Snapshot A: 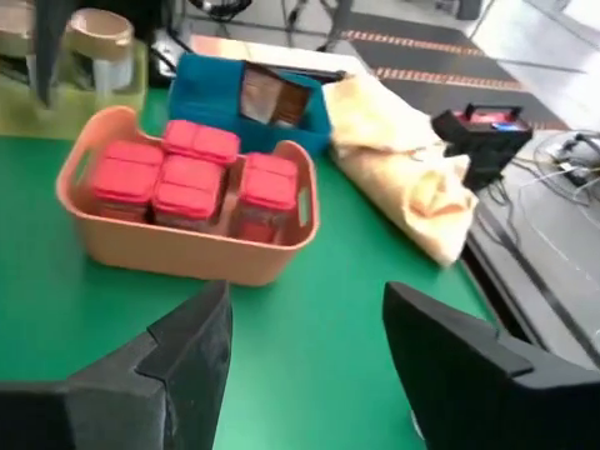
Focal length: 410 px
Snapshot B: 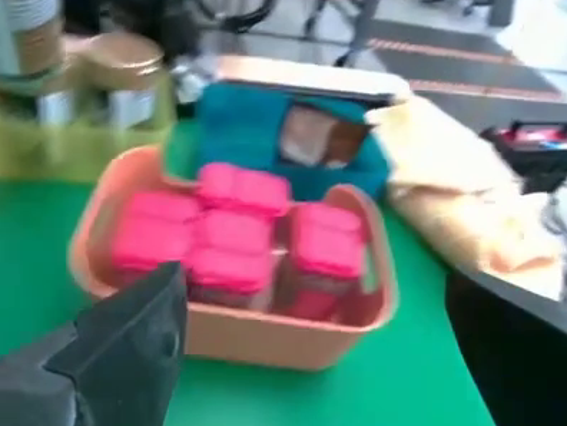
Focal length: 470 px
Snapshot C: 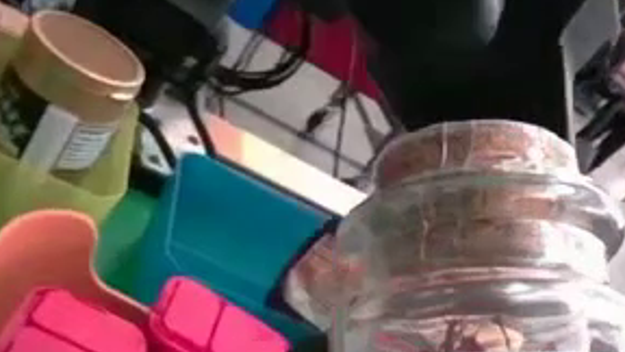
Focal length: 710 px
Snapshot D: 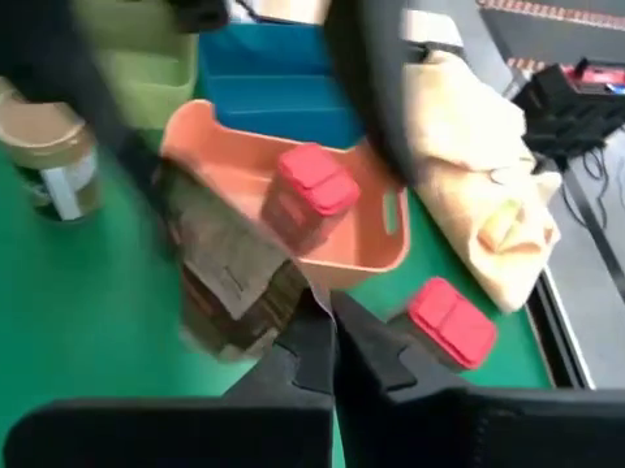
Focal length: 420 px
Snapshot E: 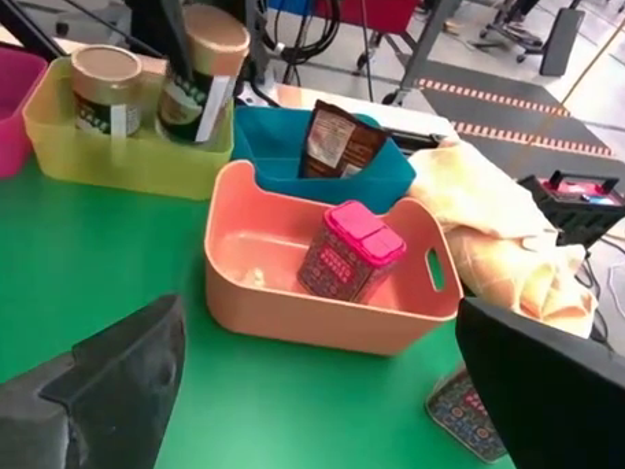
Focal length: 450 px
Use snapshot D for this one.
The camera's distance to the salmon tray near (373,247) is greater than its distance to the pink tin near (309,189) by 2.1 inches.
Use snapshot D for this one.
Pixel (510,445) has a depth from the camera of 1.4 inches.
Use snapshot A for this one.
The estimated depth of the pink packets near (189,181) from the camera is 12.6 inches.
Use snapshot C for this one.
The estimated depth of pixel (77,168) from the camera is 15.8 inches.
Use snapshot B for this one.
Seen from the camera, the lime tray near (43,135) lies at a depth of 14.9 inches.
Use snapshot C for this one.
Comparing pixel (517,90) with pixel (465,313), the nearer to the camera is pixel (465,313).
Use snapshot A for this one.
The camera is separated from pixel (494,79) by 133.5 inches.
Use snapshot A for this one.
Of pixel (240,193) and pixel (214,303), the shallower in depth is pixel (214,303).
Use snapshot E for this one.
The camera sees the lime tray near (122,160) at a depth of 15.9 inches.
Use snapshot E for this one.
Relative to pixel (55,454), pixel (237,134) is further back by 15.6 inches.
